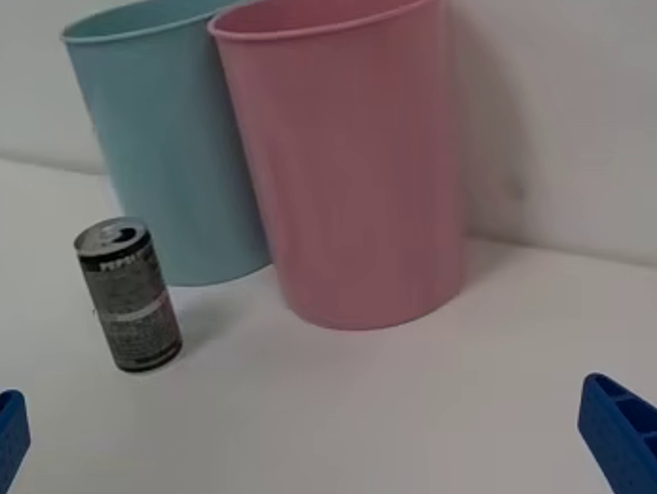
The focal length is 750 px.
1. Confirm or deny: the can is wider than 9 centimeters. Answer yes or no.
no
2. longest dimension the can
11.2 centimeters
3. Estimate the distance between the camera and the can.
51.4 centimeters
